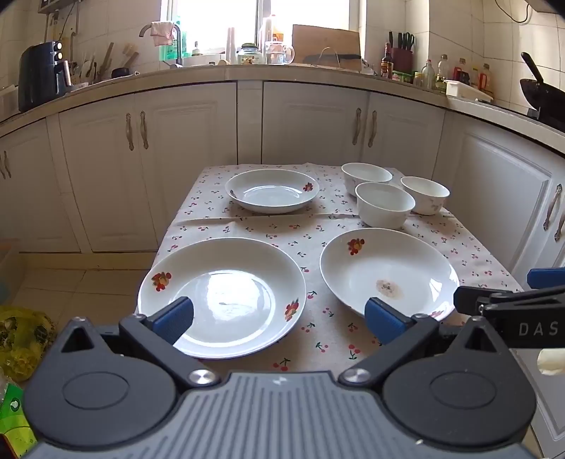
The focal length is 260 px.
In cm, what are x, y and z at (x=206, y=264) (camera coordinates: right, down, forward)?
(-9.5, 3.6, 33.0)

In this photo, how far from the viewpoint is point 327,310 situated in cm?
28.5

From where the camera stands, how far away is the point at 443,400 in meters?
0.044

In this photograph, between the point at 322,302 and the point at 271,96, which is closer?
the point at 322,302

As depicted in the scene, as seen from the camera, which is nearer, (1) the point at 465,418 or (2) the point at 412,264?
(1) the point at 465,418

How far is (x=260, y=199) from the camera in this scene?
1.698 feet

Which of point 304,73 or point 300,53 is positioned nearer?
point 304,73

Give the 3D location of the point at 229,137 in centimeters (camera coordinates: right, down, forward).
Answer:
(-17.7, -35.3, 87.1)

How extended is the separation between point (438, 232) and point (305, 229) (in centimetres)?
25.6

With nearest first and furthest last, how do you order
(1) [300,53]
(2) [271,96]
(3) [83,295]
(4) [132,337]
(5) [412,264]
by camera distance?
(4) [132,337] < (5) [412,264] < (2) [271,96] < (3) [83,295] < (1) [300,53]

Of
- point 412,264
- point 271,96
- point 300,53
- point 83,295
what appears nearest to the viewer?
point 412,264

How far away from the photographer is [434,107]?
2.789 feet

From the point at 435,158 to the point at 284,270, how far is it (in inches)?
40.97

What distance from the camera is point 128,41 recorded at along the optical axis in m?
0.922

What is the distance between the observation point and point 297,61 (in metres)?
1.072

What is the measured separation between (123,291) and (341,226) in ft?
3.355

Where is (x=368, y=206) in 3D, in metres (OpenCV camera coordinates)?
(0.142, -0.049, 0.401)

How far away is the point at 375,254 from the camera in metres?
0.360

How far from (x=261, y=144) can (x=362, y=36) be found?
962 mm

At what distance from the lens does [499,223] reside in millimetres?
662

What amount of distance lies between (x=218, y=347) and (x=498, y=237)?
0.921 metres

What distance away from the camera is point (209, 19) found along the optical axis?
3.382ft

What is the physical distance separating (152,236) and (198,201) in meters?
0.668
